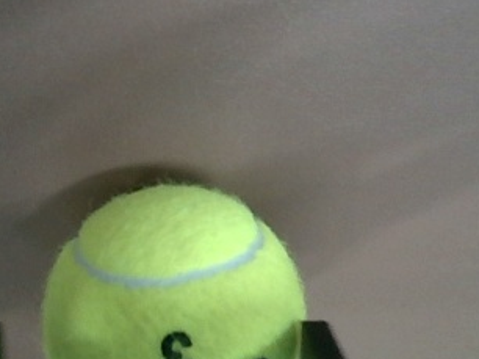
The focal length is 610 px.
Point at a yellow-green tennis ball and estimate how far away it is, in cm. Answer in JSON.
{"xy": [176, 308], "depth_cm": 13.0}
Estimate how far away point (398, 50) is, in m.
0.164
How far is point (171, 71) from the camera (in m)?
0.157
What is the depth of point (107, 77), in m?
0.155
